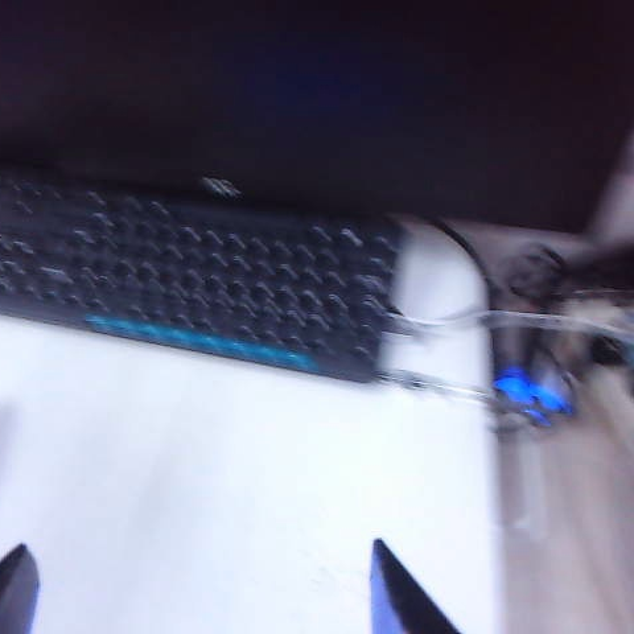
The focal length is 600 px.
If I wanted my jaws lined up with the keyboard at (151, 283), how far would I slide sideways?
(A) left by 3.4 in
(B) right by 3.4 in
A
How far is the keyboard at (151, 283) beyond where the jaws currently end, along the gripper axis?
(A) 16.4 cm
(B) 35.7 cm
B
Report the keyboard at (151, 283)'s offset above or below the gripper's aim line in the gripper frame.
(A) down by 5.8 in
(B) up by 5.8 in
A
